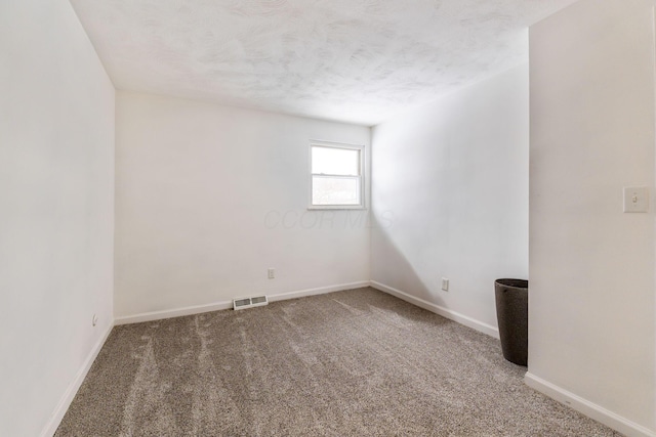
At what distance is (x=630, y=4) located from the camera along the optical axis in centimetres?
148

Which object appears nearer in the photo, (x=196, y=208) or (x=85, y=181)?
(x=85, y=181)

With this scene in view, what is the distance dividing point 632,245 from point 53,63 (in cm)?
309

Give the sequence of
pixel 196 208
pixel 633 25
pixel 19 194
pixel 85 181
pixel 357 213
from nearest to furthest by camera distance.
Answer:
pixel 19 194 → pixel 633 25 → pixel 85 181 → pixel 196 208 → pixel 357 213

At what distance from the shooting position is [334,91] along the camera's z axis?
9.75 feet

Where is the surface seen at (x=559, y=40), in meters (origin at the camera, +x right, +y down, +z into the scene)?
(1.40, -1.08, 1.76)

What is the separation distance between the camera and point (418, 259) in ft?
11.4

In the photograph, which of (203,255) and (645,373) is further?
(203,255)

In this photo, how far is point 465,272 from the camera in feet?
9.48

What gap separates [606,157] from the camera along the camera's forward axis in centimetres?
156

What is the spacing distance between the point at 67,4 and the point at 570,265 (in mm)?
3243

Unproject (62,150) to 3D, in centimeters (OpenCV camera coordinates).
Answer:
(-147, -37, 161)

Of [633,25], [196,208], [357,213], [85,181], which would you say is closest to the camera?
[633,25]

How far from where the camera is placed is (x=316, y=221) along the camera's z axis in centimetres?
395

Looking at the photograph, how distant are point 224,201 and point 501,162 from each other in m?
2.86

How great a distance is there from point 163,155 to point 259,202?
113 centimetres

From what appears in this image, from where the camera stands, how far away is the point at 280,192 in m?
3.71

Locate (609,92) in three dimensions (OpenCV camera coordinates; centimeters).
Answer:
(149, -67, 155)

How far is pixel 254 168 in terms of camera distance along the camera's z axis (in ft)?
11.6

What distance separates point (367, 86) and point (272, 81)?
916 millimetres

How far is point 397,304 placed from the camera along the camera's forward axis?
3518 millimetres

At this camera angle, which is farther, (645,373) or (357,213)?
(357,213)

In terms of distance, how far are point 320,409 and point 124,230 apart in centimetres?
258
